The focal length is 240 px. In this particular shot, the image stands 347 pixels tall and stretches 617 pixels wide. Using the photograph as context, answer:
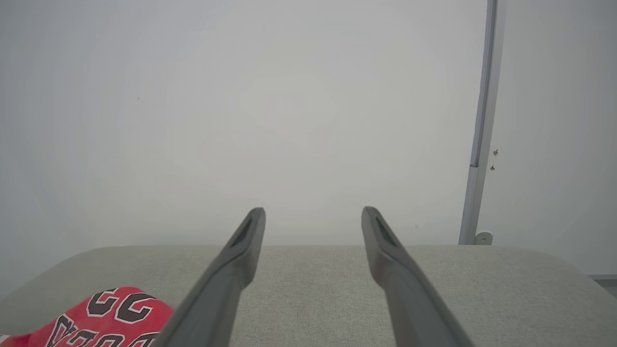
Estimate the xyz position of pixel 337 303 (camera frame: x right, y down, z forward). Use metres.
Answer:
(0.043, 0.187, 0.340)

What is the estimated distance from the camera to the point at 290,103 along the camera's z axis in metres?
0.535

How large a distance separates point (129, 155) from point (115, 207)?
0.180 metres

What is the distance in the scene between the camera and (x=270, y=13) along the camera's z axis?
484 millimetres

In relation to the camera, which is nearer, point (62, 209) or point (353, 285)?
point (353, 285)

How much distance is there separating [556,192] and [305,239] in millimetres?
620

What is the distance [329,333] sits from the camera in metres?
0.298

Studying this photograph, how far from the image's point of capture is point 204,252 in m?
0.507

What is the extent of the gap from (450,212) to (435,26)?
41.0 centimetres

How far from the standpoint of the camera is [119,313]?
275 mm

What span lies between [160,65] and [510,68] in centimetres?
75.7

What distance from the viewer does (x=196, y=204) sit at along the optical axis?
2.134 feet

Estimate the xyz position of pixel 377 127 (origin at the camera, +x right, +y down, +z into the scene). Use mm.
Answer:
(155, -99, 529)

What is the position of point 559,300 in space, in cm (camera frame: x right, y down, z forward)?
(34.1, 17.2, 30.3)

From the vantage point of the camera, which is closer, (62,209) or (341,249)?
(341,249)

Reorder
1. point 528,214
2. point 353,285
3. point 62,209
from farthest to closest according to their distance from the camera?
point 62,209 → point 528,214 → point 353,285

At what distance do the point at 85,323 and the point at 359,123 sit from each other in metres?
0.541

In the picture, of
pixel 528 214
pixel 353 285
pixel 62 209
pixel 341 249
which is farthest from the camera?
pixel 62 209

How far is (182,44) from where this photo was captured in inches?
20.53

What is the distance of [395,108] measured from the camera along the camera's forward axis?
51.3cm

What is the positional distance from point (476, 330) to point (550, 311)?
0.109 m

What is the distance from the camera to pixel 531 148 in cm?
52.4
